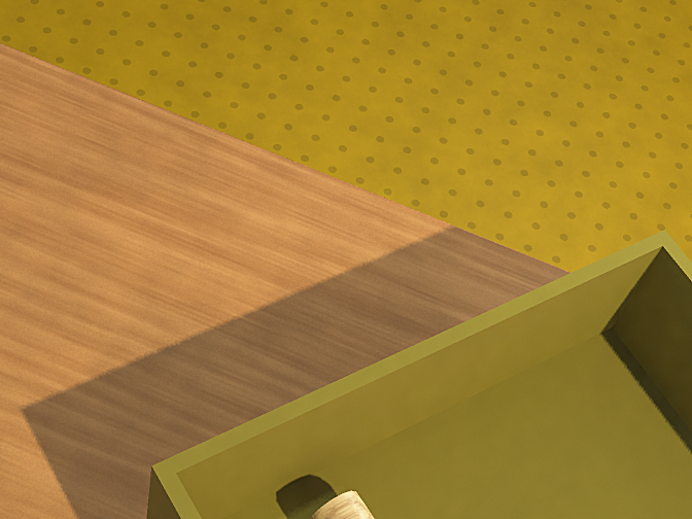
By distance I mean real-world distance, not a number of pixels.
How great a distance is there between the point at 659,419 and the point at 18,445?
0.977 feet

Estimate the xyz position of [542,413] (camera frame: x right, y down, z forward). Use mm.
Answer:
(92, 73, 633)

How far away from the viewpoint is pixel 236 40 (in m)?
1.79

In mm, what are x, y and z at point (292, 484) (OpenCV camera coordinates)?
(-23, 99, 592)

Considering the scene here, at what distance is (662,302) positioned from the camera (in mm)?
624

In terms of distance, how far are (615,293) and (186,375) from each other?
202 mm

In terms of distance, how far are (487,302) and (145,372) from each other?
173mm

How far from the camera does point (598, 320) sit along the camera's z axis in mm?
646

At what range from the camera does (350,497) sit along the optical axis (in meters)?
0.57

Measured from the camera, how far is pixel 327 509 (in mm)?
562

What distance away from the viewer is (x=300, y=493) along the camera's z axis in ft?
1.94

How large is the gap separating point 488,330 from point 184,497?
15.1cm

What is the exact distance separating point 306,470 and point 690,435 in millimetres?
189

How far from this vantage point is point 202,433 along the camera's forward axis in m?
0.60

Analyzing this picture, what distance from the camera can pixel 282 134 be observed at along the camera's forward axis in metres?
1.72

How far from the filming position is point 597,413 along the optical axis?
0.64m

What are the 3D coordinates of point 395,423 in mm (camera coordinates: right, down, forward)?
(22, 74, 603)
